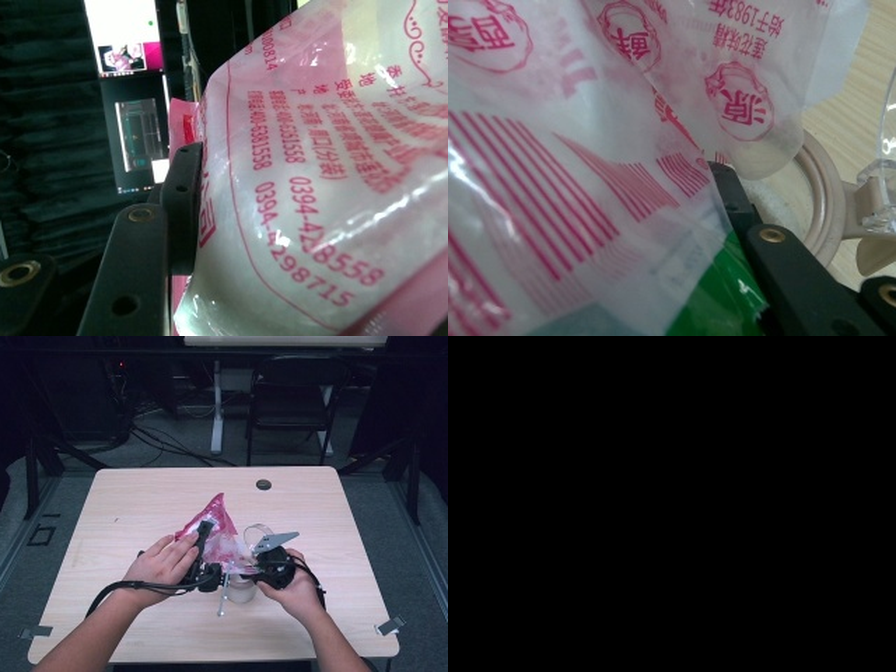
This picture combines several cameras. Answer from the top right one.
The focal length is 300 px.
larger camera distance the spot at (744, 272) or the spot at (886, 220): the spot at (886, 220)
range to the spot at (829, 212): 8.6cm
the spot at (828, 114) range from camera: 22.4cm
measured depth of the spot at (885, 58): 24.1cm
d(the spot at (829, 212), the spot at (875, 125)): 16.9cm
